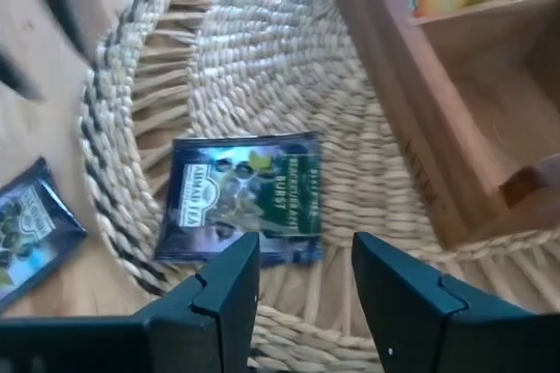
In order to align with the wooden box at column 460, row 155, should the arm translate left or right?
Right
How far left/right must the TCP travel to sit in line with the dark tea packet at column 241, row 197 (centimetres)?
2.9 centimetres to the left
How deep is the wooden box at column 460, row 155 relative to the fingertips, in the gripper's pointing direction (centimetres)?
1.4 centimetres
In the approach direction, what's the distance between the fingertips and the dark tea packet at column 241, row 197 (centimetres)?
5.1 centimetres
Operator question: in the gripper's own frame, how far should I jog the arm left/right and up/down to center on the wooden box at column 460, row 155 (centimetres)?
5.0 centimetres to the right, 2.6 centimetres up
